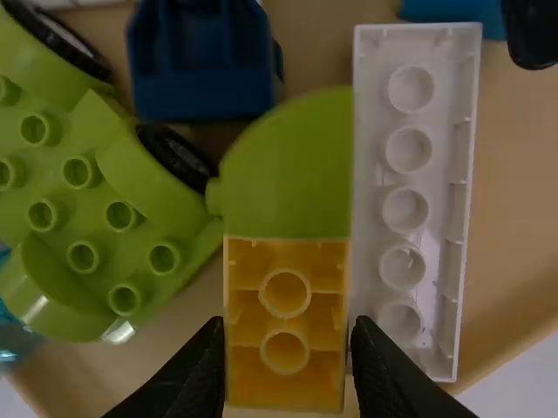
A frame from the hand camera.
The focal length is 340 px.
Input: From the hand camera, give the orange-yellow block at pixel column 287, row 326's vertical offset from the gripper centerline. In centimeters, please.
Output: Up 1.6 cm.
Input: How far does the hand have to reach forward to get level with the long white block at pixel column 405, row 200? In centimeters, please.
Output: 1.6 cm.
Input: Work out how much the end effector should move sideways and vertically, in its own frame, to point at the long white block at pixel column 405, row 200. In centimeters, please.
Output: Right 3.3 cm, up 3.4 cm.
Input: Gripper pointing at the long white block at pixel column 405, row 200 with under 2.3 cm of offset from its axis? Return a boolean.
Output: False
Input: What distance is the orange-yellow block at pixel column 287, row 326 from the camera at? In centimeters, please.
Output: 7.7 cm.
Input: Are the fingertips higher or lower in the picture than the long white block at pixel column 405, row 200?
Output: Lower.
